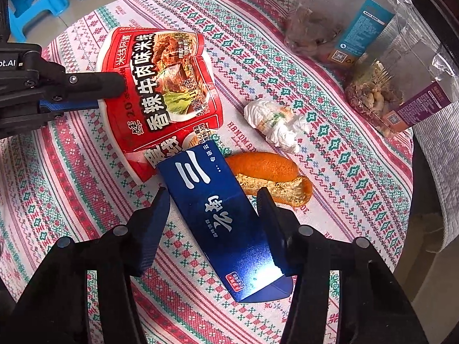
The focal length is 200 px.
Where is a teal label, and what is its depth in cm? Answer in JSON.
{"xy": [366, 29], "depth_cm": 13.2}
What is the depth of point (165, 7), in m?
0.24
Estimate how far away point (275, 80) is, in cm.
19.8
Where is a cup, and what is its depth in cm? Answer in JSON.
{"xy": [162, 86], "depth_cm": 13.8}
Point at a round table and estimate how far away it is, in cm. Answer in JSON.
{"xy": [374, 201], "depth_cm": 15.9}
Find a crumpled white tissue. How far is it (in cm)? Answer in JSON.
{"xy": [276, 122], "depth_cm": 16.0}
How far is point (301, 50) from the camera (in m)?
0.21
